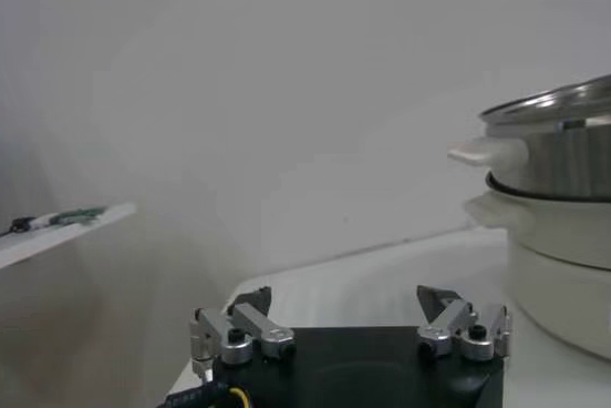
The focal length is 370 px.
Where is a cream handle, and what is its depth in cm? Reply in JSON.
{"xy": [496, 153], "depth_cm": 31.1}
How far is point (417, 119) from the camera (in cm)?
63.5
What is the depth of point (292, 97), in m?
0.63
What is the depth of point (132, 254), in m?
0.73
